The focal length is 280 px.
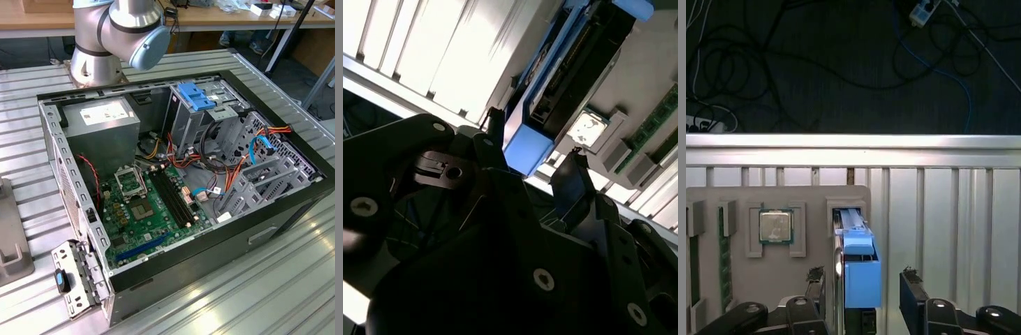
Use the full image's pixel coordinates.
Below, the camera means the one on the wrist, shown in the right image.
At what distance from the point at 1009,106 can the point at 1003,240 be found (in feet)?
3.375

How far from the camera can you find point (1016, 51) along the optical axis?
1.173 metres

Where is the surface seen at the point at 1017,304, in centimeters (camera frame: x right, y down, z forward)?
(18.8, 15.7, 32.5)

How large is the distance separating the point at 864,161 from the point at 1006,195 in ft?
0.550

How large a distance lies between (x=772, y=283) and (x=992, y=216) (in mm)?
258

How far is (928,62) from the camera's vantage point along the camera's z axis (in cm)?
114.2

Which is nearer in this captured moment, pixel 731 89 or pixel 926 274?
pixel 926 274

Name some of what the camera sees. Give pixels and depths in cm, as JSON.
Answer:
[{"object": "square processor chip", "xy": [776, 227], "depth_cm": 28.5}, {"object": "disk", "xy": [860, 262], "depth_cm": 15.4}, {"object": "green memory stick", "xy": [724, 259], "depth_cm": 27.6}]

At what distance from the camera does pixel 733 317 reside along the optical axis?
94 mm

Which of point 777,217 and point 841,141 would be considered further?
point 841,141

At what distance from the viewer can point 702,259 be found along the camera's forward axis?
29.1cm

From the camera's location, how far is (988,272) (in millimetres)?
323

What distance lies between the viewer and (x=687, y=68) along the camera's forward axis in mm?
1085

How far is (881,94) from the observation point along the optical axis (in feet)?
3.699

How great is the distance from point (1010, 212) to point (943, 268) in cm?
10.0

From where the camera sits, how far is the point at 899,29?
1.130 meters

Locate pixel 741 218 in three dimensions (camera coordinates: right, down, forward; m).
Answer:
(-0.122, 0.055, 0.290)

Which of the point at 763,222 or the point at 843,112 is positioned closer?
the point at 763,222
